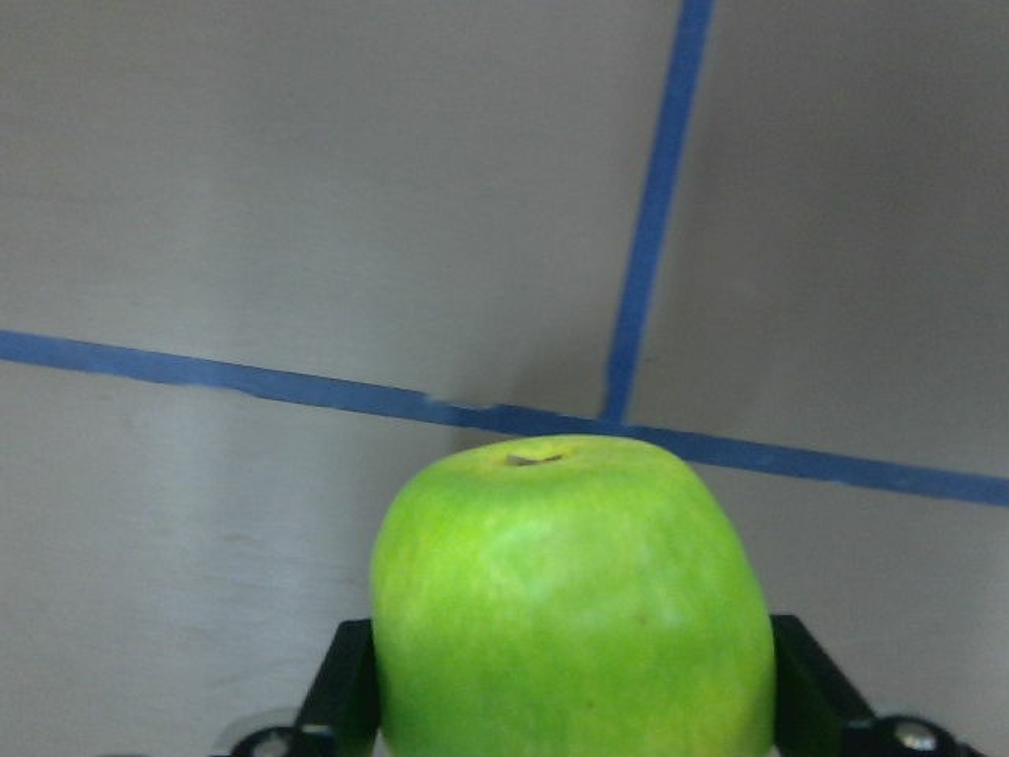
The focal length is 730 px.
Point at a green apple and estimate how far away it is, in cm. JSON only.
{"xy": [569, 607], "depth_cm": 13.4}
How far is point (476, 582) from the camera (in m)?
0.139
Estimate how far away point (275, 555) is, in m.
0.247
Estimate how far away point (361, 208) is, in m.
0.229
